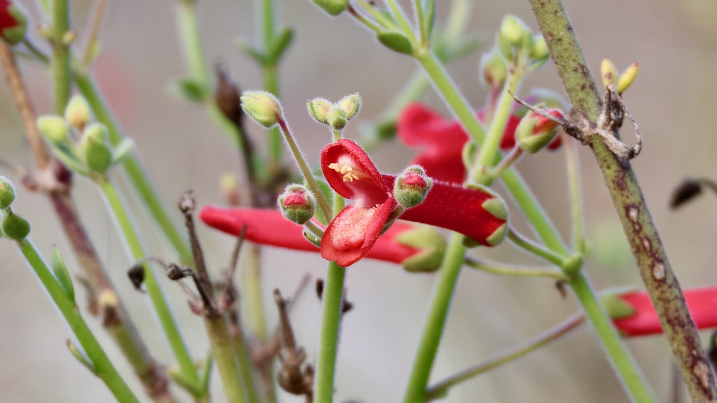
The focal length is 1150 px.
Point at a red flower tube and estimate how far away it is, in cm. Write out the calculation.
Position in the image: (294, 236)
Endpoints: (199, 216), (423, 251)
Size in the image = √((423 − 199)² + (251 − 216)²) = 227 px
Real size ≈ 2.5 cm
Distance = focal length × real size ÷ size in the image = 1150 × 2.5 ÷ 227 = 12.7 cm
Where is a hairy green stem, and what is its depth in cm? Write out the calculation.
Position in the image: (149, 280)
Endpoints: (103, 178), (195, 383)
Size in the image = √((195 − 103)² + (383 − 178)²) = 225 px
Real size ≈ 2.5 cm
Distance = focal length × real size ÷ size in the image = 1150 × 2.5 ÷ 225 = 12.8 cm
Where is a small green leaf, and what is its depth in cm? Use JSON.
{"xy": [63, 274], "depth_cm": 11.0}
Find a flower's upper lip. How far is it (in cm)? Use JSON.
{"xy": [357, 186], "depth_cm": 10.2}
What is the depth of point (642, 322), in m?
0.135
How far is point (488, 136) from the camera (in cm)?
12.0
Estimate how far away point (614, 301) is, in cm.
13.6
